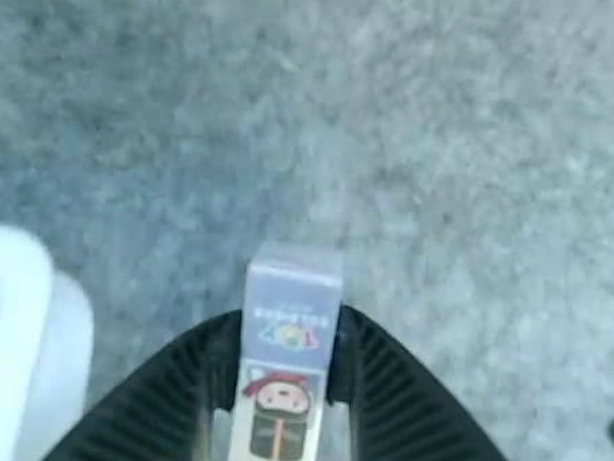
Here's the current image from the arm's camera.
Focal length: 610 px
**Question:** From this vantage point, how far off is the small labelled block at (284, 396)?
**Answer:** 11.9 cm.

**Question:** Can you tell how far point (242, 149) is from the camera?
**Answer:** 13.3 cm.

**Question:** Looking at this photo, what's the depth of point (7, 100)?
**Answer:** 13.3 cm.

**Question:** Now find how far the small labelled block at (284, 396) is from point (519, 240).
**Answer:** 6.2 cm.

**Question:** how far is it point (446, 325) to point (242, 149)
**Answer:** 6.3 cm.

